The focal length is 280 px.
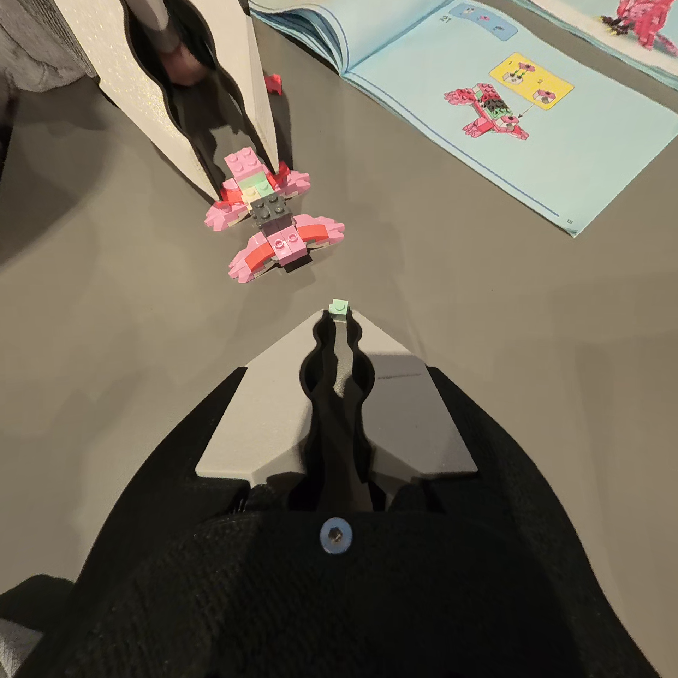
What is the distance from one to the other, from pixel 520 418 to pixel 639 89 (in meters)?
0.246

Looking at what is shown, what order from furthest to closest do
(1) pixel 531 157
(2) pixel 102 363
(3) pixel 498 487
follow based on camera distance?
(1) pixel 531 157 > (2) pixel 102 363 > (3) pixel 498 487

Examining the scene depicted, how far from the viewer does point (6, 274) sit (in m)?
0.173

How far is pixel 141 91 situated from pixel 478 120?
0.198 metres

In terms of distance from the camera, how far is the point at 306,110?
20.3 cm

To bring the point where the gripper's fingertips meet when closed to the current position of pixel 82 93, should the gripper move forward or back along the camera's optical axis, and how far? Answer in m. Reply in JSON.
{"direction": "forward", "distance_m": 0.066}

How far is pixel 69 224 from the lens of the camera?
182 mm

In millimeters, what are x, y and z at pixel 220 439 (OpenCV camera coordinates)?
(-30, 25, 72)

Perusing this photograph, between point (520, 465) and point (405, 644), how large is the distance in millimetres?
44

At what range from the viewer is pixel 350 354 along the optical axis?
15.0 centimetres

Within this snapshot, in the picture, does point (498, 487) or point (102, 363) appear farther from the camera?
point (102, 363)

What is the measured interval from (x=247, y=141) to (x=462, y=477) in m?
0.233

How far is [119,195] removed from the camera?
0.615 feet

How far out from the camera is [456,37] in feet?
0.700

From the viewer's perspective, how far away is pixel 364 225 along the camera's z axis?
172 millimetres

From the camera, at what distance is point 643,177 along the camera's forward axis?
173 millimetres

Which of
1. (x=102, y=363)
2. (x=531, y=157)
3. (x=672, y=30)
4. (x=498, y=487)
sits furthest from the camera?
(x=672, y=30)

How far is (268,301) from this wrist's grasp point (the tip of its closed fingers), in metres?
0.041

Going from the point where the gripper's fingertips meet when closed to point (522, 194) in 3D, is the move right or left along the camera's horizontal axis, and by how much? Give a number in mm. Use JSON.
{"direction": "right", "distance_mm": 112}

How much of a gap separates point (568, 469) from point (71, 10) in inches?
11.63

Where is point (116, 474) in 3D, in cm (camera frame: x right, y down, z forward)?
(-10.7, 6.5, 13.7)

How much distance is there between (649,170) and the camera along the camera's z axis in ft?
0.571

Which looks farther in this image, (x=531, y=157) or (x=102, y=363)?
(x=531, y=157)

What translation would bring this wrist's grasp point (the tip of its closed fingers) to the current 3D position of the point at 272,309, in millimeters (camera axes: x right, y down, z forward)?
(-37, -3, 6)

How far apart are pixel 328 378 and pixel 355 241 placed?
8.3 centimetres

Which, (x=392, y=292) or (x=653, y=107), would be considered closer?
(x=392, y=292)

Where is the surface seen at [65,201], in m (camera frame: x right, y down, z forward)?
(-0.181, -0.091, 0.188)
